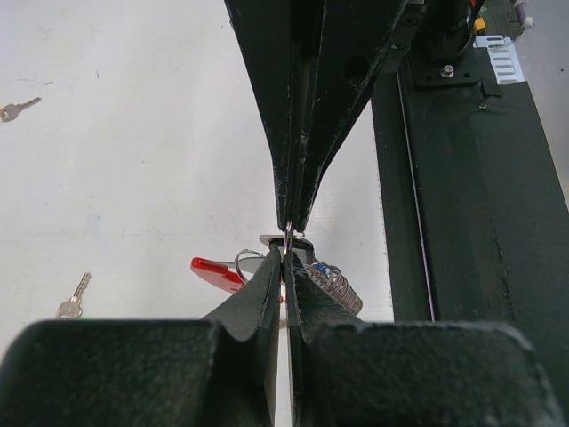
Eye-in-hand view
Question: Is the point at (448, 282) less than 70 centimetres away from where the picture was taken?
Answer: yes

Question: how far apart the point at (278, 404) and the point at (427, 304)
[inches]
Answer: approx. 9.5 inches

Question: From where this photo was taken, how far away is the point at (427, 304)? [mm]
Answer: approx. 309 millimetres

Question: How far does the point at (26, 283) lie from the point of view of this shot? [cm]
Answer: approx. 35.6 centimetres

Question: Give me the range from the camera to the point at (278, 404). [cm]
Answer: approx. 10.5 centimetres

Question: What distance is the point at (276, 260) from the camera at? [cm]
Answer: approx. 13.3 centimetres

